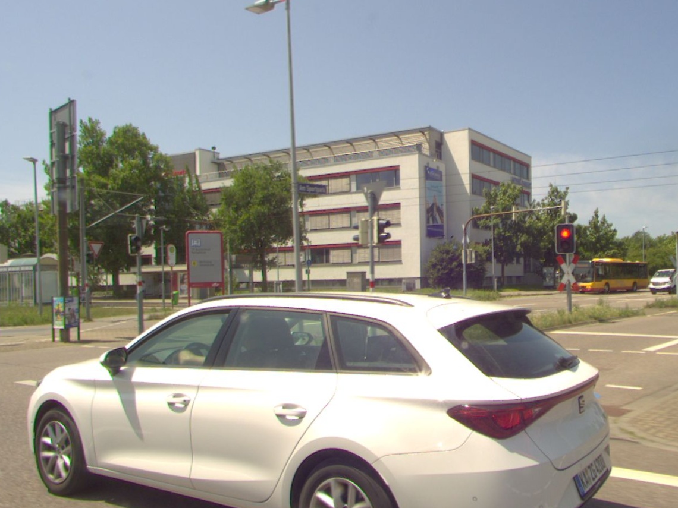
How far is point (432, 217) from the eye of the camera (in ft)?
170

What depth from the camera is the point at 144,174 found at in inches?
2153

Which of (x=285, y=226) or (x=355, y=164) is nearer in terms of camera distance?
(x=285, y=226)

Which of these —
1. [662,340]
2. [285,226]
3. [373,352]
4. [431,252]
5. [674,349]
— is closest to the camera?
[373,352]

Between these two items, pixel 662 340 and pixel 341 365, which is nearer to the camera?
pixel 341 365

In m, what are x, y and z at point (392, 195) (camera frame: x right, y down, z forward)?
(4.81, -5.00, 51.82)

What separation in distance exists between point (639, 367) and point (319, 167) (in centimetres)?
4857

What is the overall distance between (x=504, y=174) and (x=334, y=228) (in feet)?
65.1

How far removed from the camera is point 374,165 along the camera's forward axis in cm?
5320

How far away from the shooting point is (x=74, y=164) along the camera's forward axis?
18.3m

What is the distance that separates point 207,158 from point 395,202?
2681 centimetres

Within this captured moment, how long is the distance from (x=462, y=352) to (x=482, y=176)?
186 feet

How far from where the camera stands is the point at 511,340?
9.35 feet

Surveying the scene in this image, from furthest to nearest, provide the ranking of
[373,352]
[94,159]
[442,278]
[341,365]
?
[94,159] → [442,278] → [341,365] → [373,352]

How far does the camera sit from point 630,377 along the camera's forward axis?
8.78 meters

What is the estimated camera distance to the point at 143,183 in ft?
179

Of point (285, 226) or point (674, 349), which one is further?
point (285, 226)

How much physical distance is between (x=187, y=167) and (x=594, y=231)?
44.4m

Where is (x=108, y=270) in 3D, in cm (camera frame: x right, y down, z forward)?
(-2405, 182, 6629)

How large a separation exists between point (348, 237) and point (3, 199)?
37962mm

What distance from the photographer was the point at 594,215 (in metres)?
65.1

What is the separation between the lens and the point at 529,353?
2.77 metres

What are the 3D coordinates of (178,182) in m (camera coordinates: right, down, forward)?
(-15.81, -6.87, 62.36)
